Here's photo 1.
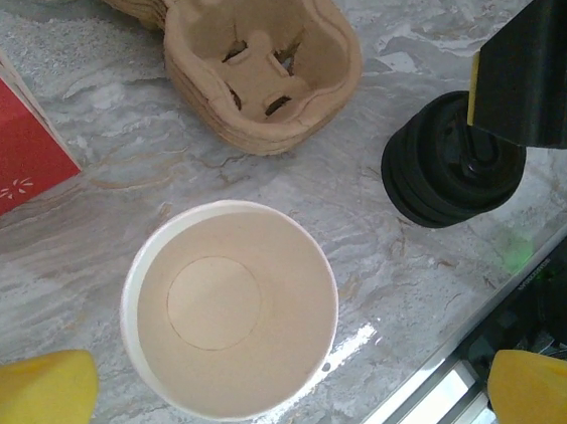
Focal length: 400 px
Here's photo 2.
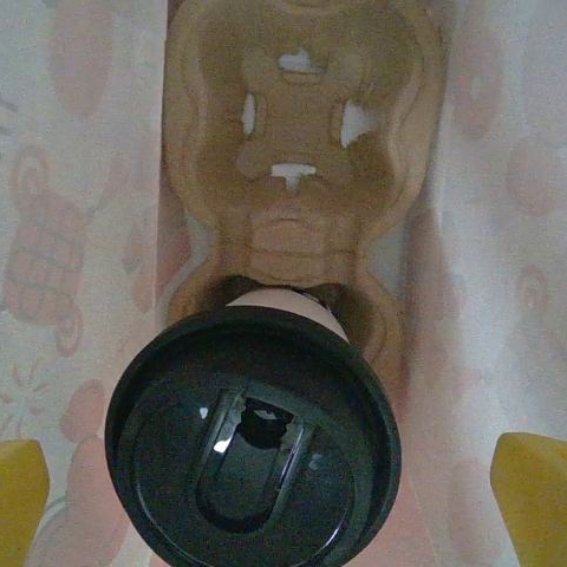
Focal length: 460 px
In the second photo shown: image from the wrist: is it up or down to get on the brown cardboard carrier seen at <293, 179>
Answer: up
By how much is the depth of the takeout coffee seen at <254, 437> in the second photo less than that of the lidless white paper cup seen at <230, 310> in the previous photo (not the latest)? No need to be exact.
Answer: 145 millimeters
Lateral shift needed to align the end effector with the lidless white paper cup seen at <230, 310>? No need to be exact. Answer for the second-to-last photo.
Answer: left: 41 millimeters
